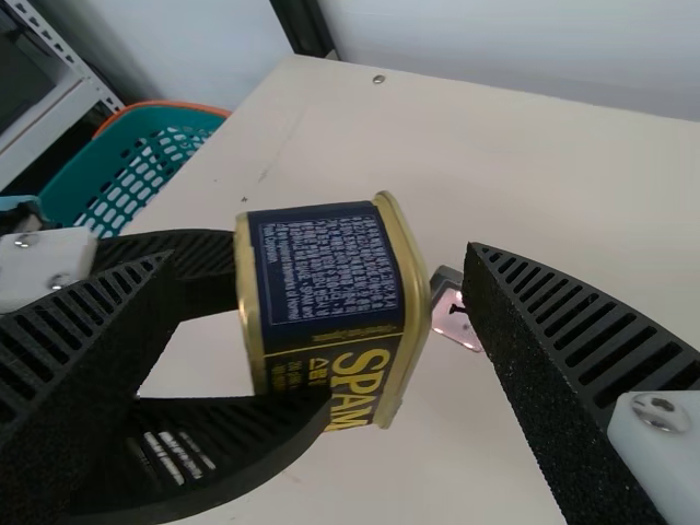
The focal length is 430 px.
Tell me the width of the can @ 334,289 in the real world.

5.2 cm

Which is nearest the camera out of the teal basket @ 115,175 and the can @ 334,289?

The can

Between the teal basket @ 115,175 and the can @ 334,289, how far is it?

72.2 cm

